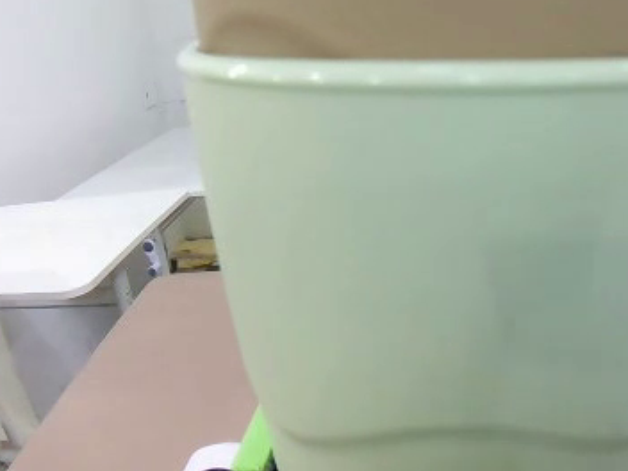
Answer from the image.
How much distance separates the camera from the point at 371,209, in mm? approx. 67 mm
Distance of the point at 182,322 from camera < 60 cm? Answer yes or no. no
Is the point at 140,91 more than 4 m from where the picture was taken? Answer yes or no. no
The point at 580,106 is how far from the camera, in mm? approx. 57 mm
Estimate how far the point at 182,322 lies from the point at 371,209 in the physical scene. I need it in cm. approx. 82 cm
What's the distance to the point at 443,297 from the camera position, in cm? approx. 7 cm
